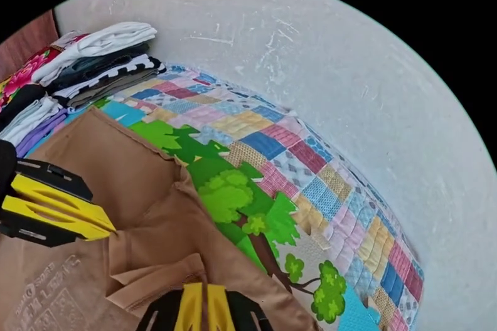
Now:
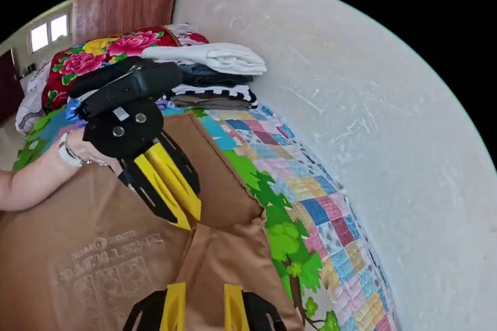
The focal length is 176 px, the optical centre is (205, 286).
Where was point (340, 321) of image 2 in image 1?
[342, 270]
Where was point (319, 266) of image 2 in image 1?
[290, 209]
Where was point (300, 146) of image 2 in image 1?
[226, 86]
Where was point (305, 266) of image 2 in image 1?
[269, 216]
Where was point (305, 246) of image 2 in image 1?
[263, 190]
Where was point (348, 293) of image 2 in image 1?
[341, 229]
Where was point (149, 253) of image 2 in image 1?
[70, 281]
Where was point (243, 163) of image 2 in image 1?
[155, 128]
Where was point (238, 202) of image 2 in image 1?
[155, 173]
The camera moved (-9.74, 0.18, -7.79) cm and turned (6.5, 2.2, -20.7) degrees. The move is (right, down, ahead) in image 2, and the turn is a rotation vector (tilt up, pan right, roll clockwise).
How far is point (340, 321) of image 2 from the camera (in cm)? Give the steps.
In image 1: (342, 270)
Lens distortion: too large to triangulate
Depth: about 34.9 cm
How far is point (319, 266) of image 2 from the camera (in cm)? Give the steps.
In image 1: (290, 209)
Lens distortion: too large to triangulate
Depth: about 35.8 cm
